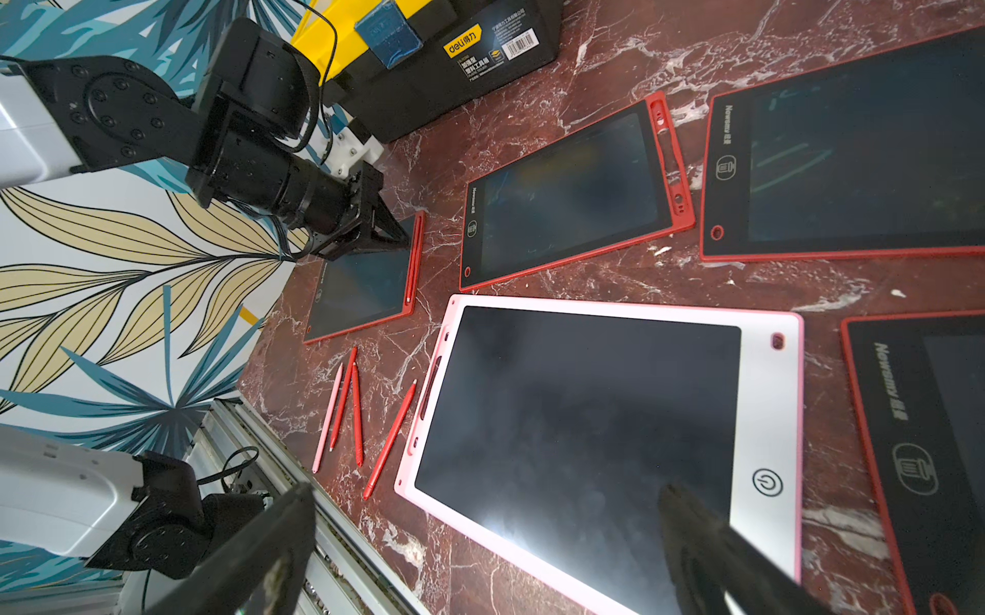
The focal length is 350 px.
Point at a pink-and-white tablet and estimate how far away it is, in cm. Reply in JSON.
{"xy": [583, 402], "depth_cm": 25.9}
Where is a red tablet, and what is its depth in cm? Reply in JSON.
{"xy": [590, 195], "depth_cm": 32.4}
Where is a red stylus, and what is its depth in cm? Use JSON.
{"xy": [395, 430], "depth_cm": 35.3}
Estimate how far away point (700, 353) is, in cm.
22.8
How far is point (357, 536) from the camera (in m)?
0.345
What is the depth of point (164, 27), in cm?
51.1
